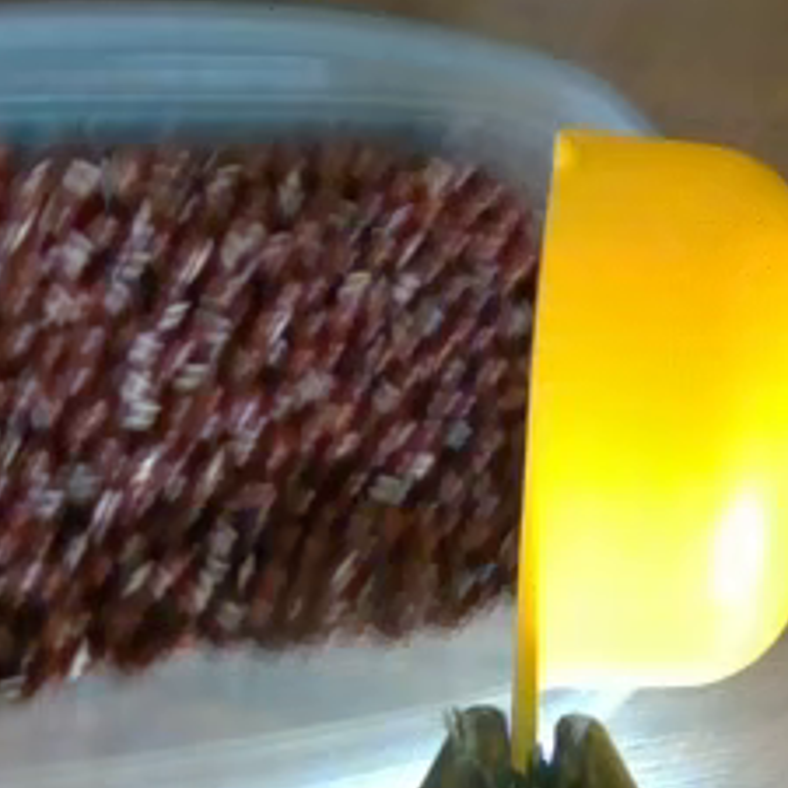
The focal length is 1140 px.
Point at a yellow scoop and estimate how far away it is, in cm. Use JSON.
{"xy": [681, 358], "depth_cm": 10.6}
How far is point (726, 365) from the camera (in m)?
0.11
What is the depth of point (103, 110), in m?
0.17
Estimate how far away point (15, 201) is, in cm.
17.5
